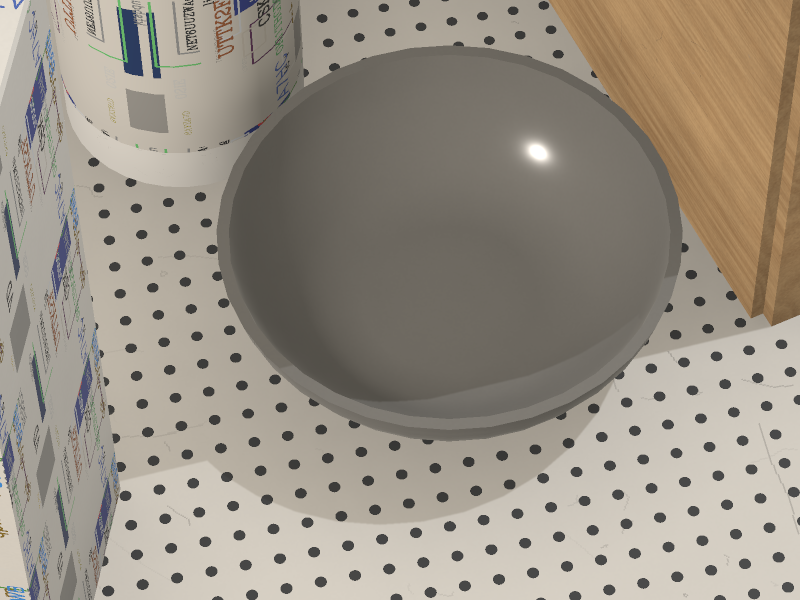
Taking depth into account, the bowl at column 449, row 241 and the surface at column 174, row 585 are 117 mm apart.
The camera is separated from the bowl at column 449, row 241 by 890 mm.
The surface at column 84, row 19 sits 858 mm from the camera.
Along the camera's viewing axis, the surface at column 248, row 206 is 870 mm out.
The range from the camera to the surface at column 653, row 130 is 897 mm.
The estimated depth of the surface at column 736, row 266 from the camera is 876 mm.
